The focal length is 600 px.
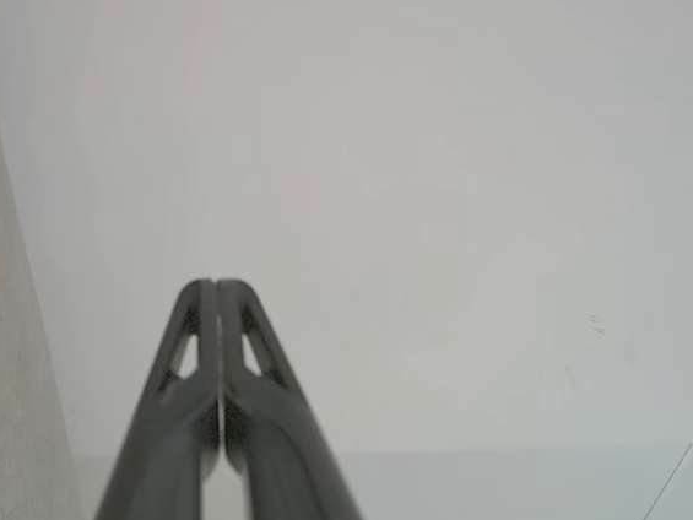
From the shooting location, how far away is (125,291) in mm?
695

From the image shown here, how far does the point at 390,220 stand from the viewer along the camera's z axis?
652 mm

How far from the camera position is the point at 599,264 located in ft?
2.331

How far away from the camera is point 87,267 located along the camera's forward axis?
666 mm

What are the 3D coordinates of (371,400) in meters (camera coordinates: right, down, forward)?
(0.026, 0.173, 0.795)

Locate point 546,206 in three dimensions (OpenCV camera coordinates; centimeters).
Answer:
(19.8, -5.7, 66.3)

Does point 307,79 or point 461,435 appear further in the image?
point 461,435

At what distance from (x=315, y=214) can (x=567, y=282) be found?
0.947 ft

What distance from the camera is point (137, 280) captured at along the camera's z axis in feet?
2.249

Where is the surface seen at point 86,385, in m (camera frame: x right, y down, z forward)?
(-0.348, 0.172, 0.783)

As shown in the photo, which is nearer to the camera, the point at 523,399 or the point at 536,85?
the point at 536,85

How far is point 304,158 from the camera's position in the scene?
1.995 feet

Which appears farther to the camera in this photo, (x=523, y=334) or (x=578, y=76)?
(x=523, y=334)

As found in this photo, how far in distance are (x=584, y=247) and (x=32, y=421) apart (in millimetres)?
565

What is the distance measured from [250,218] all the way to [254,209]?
1.3 centimetres

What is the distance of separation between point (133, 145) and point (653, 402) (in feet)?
2.286

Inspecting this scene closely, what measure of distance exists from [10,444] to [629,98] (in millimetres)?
583

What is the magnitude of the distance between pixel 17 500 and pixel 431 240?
45.8 centimetres

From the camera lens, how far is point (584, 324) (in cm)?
75.7

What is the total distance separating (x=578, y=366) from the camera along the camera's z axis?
79.4 cm

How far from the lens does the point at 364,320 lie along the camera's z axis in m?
0.724
